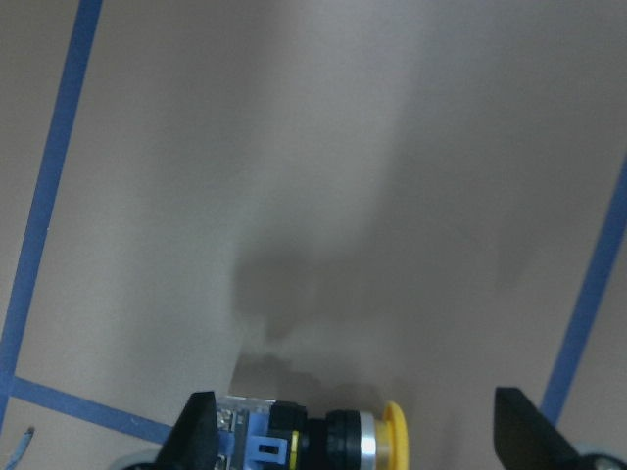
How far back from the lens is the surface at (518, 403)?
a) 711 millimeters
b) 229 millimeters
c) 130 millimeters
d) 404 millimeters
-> c) 130 millimeters
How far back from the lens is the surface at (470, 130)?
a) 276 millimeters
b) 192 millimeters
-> b) 192 millimeters
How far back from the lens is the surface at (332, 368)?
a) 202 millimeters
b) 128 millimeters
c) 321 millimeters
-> a) 202 millimeters
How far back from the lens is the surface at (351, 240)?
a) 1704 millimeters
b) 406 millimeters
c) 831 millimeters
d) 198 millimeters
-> d) 198 millimeters
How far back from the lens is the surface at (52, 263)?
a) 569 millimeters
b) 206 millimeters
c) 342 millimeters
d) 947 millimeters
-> b) 206 millimeters
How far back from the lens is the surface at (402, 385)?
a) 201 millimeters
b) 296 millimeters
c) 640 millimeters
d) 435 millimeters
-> a) 201 millimeters
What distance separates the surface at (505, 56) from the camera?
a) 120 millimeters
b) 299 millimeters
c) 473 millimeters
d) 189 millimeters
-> d) 189 millimeters
